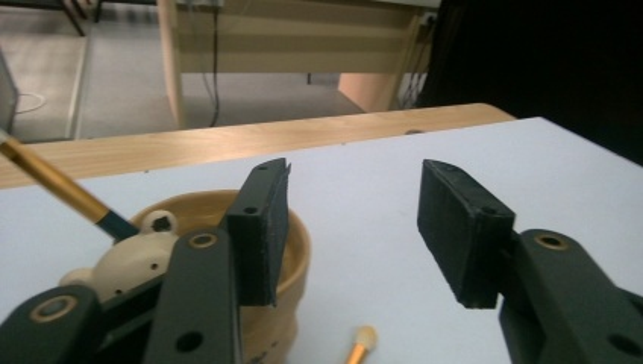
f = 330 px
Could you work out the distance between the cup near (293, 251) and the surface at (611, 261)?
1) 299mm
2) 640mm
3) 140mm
1)
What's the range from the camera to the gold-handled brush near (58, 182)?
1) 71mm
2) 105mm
2)
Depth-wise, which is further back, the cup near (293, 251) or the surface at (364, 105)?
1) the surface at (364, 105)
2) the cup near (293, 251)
1)
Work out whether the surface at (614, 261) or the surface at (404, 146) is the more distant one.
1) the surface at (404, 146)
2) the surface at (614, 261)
1)
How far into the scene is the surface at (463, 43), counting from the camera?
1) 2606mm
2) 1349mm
2)
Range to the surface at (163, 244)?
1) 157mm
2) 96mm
2)
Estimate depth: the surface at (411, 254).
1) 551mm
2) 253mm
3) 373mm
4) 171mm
2)
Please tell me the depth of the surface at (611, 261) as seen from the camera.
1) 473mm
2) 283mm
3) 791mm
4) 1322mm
2)
